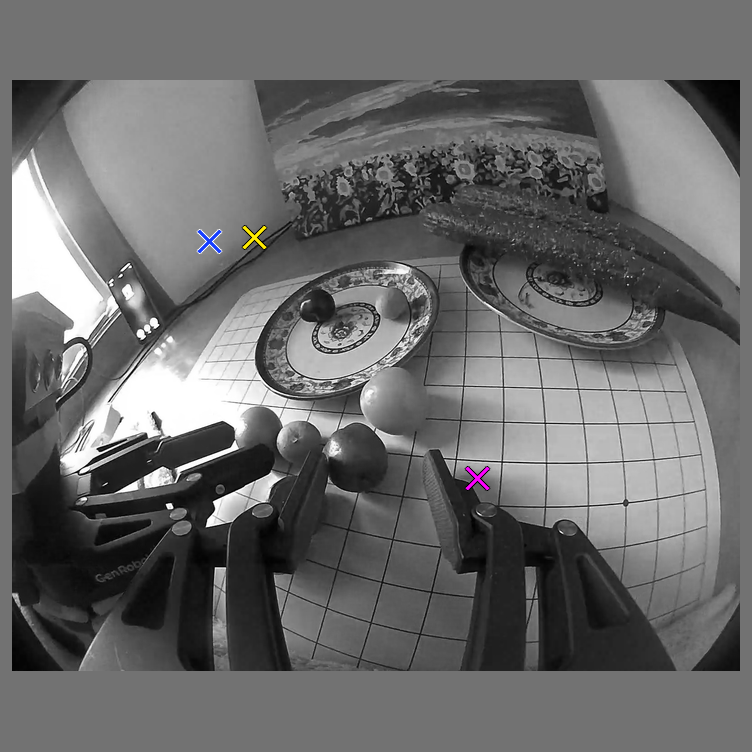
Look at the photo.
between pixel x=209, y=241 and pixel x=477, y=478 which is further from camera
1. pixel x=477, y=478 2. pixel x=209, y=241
2.
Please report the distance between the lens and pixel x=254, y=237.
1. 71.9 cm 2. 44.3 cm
2.
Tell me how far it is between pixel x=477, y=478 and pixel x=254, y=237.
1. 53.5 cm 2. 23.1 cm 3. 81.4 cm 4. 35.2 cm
1.
